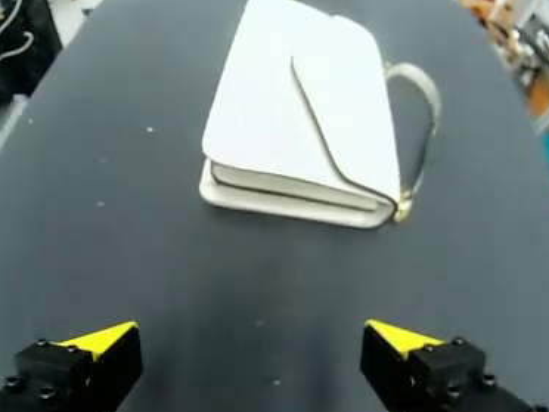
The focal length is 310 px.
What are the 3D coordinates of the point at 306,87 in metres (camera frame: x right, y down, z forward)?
(0.023, -0.082, 0.207)

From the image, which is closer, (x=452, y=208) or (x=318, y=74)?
(x=318, y=74)

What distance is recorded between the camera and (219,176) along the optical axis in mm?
188

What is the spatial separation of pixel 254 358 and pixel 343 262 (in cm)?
9.1

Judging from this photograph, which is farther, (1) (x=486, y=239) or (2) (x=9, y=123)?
(2) (x=9, y=123)

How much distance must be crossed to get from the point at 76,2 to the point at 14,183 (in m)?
2.210

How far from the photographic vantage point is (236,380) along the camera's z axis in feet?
0.569

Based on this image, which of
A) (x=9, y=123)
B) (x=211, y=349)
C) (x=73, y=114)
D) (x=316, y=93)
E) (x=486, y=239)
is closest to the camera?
(x=211, y=349)

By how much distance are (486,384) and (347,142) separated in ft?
0.535

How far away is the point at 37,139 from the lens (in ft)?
0.702

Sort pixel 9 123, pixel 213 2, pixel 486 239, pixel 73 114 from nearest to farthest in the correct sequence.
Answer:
1. pixel 73 114
2. pixel 486 239
3. pixel 213 2
4. pixel 9 123

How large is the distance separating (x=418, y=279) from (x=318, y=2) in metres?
0.385

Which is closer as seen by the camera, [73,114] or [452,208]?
[73,114]

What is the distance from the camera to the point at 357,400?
0.590 feet

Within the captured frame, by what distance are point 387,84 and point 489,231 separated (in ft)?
0.625

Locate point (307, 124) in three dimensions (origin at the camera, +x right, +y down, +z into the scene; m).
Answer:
(0.022, -0.052, 0.197)

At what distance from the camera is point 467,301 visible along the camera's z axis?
8.88 inches

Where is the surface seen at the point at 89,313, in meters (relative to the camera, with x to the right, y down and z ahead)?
(-0.120, 0.071, 0.171)

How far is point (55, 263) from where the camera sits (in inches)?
7.01

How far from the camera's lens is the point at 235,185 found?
0.200 m

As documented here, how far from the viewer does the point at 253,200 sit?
215 millimetres

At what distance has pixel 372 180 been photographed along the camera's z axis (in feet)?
0.621

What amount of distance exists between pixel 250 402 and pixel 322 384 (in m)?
0.049
